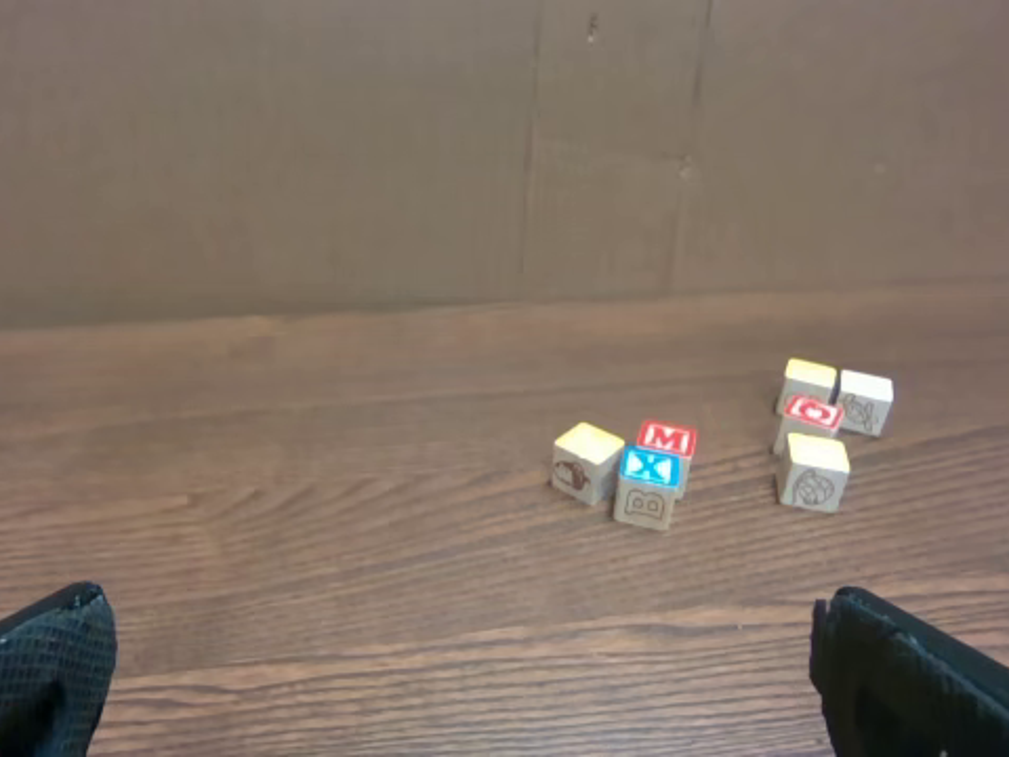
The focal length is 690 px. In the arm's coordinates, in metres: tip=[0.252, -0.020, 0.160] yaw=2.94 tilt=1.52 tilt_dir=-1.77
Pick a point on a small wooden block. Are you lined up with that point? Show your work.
Small wooden block: pixel (814, 465)
Where the gripper would land if lowered straight down: below the image
Error right in the image ≈ 0.196 m
Error up in the image ≈ 0.235 m
Image right, in the arm's axes = (cos(yaw), sin(yaw)) = (cos(2.94), sin(2.94)) = (-0.980, 0.200)
Image up, in the arm's axes = (-sin(yaw), cos(yaw)) = (-0.200, -0.980)
Move = error right × image right + error up × image up = 0.196 × (-0.980, 0.200) + 0.235 × (-0.200, -0.980) = (-0.239, -0.191) m
Goal = tip + move = (0.252, -0.020) + (-0.239, -0.191) = (0.013, -0.211) m
Distance to move = √((-0.239)² + (-0.191)²) = 0.306 m
Lined up (within 0.02 m)? 0.306 ≥ 0.02, so no
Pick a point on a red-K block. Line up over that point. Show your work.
Red-K block: pixel (663, 438)
Where the gripper would land if lowered straight down: below the image
Error right in the image ≈ 0.120 m
Error up in the image ≈ 0.259 m
Image right, in the arm's axes = (cos(yaw), sin(yaw)) = (cos(2.94), sin(2.94)) = (-0.980, 0.200)
Image up, in the arm's axes = (-sin(yaw), cos(yaw)) = (-0.200, -0.980)
Move = error right × image right + error up × image up = 0.120 × (-0.980, 0.200) + 0.259 × (-0.200, -0.980) = (-0.169, -0.230) m
Goal = tip + move = (0.252, -0.020) + (-0.169, -0.230) = (0.083, -0.250) m
Distance to move = √((-0.169)² + (-0.230)²) = 0.285 m
Lined up before the move (within 0.02 m)? 0.285 ≥ 0.02, so no
